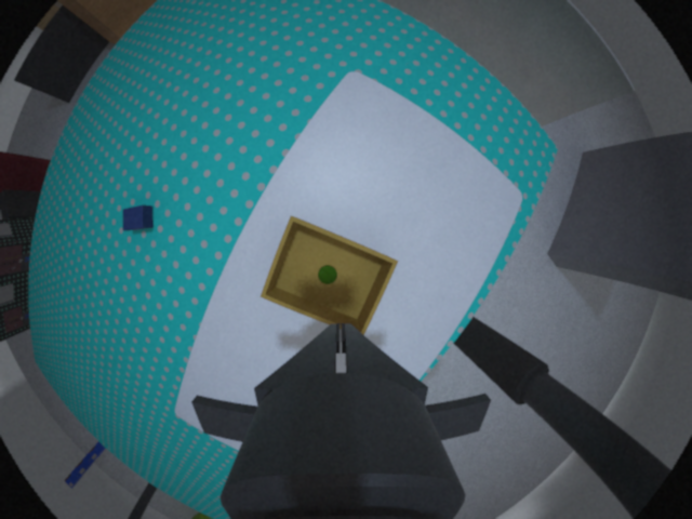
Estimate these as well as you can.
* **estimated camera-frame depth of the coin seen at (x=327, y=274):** 26 cm.
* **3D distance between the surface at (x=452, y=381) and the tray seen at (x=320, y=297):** 116 cm.
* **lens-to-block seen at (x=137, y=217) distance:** 22 cm.
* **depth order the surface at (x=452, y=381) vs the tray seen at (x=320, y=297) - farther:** The surface at (x=452, y=381).
